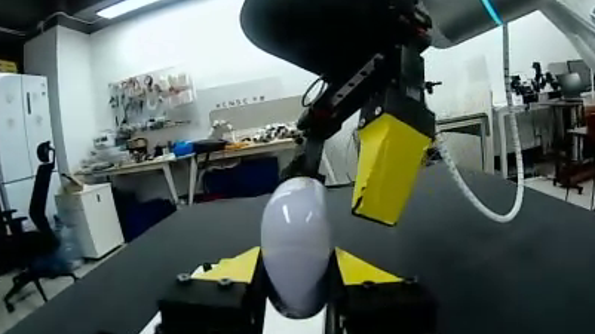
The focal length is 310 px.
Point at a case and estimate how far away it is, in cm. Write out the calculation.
Pixel: (296, 238)
Edge pixels: (260, 247), (331, 247)
Span in the image = 331 - 260 = 71 px
Actual span ~ 2.6 cm
Depth = focal length * actual span / span in the image = 310 * 2.6 / 71 = 11.4 cm
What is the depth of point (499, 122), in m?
2.56
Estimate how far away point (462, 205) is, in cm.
42.8
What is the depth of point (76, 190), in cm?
211.2
